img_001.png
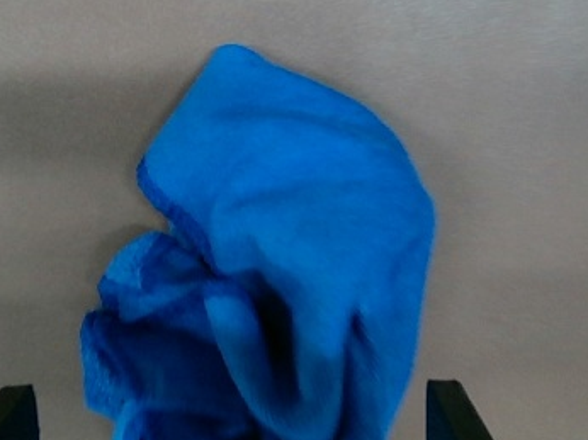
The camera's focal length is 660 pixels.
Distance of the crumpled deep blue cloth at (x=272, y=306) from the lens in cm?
From the lens, the crumpled deep blue cloth at (x=272, y=306) is about 17.5 cm away.
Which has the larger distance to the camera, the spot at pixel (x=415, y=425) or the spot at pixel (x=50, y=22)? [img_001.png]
Seen from the camera, of the spot at pixel (x=415, y=425) and the spot at pixel (x=50, y=22) the further one is the spot at pixel (x=415, y=425).
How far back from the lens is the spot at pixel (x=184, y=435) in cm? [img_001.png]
Measured from the camera, the spot at pixel (x=184, y=435) is 17.4 cm away.
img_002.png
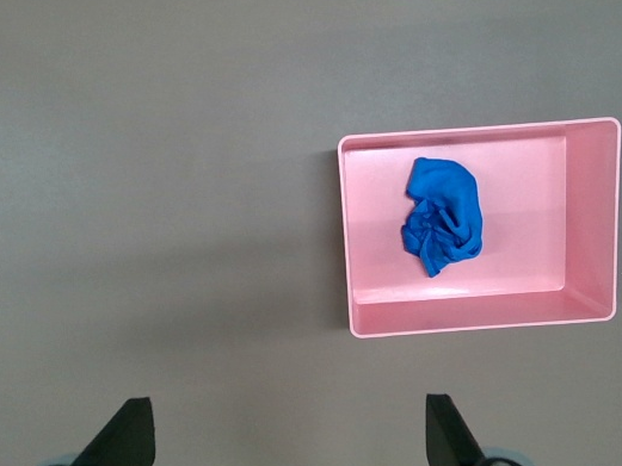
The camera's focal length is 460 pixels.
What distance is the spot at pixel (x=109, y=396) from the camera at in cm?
The distance between the lens and the spot at pixel (x=109, y=396) is 68.3 cm.
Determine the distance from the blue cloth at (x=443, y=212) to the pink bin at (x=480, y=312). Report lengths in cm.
The actual distance between the blue cloth at (x=443, y=212) and the pink bin at (x=480, y=312) is close to 13.7 cm.
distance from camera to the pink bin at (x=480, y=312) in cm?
The distance between the lens and the pink bin at (x=480, y=312) is 58.7 cm.
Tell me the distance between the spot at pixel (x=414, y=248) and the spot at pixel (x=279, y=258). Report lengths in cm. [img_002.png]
The real-world distance between the spot at pixel (x=414, y=248) and the spot at pixel (x=279, y=258) is approximately 18.4 cm.
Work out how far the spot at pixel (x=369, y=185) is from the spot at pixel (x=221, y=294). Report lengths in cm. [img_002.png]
The straight-line distance between the spot at pixel (x=369, y=185) and the spot at pixel (x=221, y=294) is 25.6 cm.
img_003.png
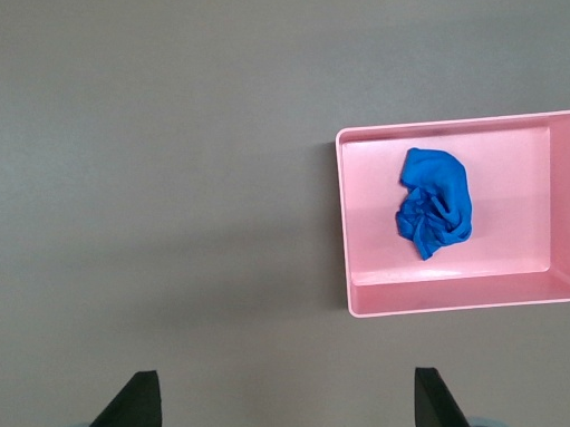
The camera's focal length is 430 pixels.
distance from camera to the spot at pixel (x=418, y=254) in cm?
The spot at pixel (x=418, y=254) is at a depth of 62.6 cm.
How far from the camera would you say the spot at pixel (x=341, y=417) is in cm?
In camera coordinates, the spot at pixel (x=341, y=417) has a depth of 67.6 cm.
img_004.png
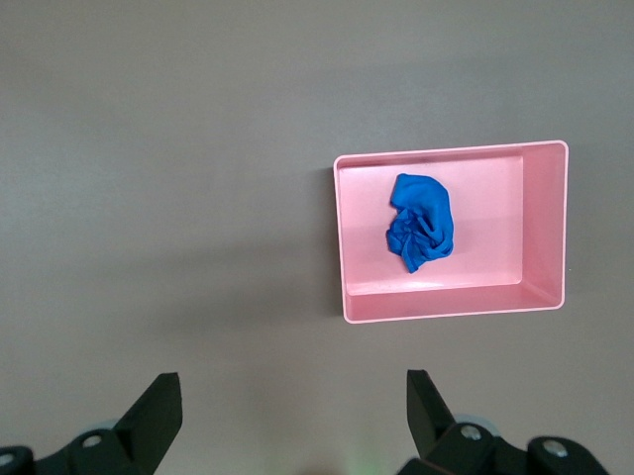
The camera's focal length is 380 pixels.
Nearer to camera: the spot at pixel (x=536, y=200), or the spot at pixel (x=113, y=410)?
Of the spot at pixel (x=536, y=200) and the spot at pixel (x=113, y=410), the shallower in depth is the spot at pixel (x=536, y=200).
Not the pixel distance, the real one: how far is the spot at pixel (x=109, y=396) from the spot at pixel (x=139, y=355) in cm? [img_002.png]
The distance from the spot at pixel (x=109, y=396) to the spot at pixel (x=139, y=355) is 8.1 cm.
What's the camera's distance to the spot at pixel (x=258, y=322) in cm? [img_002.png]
The spot at pixel (x=258, y=322) is at a depth of 65.7 cm.
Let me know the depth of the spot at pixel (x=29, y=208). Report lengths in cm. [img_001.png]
The range from the camera to the spot at pixel (x=29, y=208) is 20.8 cm.
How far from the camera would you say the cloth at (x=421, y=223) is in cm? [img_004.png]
Relative to the camera, the cloth at (x=421, y=223) sits at a depth of 59.4 cm.
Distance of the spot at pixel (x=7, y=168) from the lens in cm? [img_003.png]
The estimated depth of the spot at pixel (x=7, y=168) from the camera is 66.4 cm.
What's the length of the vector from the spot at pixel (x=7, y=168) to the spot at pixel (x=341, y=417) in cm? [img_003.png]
Between the spot at pixel (x=7, y=168) and the spot at pixel (x=341, y=417), the distance is 63.5 cm.
